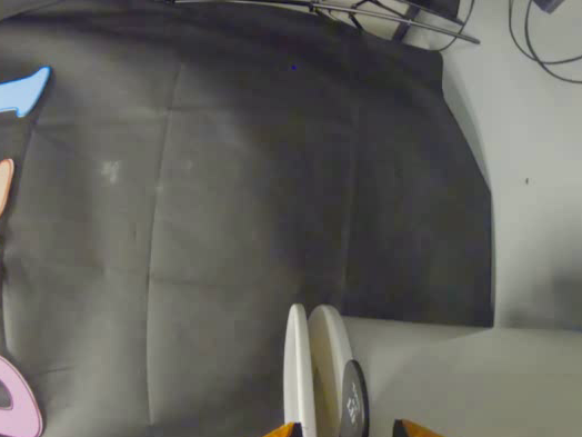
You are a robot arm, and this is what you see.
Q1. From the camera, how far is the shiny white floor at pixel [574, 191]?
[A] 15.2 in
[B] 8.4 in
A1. A

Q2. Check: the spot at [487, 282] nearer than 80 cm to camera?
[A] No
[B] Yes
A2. B

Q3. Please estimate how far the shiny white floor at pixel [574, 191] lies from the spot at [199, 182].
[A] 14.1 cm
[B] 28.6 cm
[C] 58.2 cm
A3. C

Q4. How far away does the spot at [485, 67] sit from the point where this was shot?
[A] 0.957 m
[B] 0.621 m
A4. B

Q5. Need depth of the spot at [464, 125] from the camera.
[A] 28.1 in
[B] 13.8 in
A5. A

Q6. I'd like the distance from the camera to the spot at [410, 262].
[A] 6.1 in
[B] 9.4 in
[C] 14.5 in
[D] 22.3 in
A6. D

